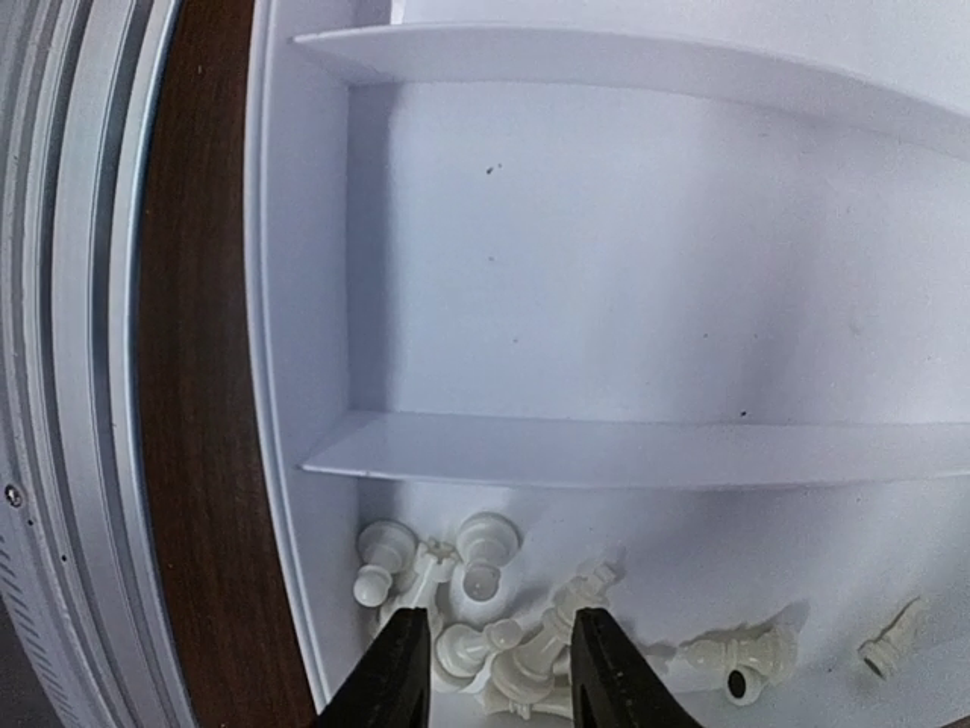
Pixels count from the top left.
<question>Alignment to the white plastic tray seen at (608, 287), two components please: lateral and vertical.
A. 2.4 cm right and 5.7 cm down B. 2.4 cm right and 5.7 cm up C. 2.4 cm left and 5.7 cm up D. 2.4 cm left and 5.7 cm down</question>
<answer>B</answer>
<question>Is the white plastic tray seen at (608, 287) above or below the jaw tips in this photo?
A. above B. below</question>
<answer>A</answer>
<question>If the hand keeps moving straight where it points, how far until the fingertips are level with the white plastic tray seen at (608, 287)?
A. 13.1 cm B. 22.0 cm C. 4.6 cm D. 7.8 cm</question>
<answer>C</answer>
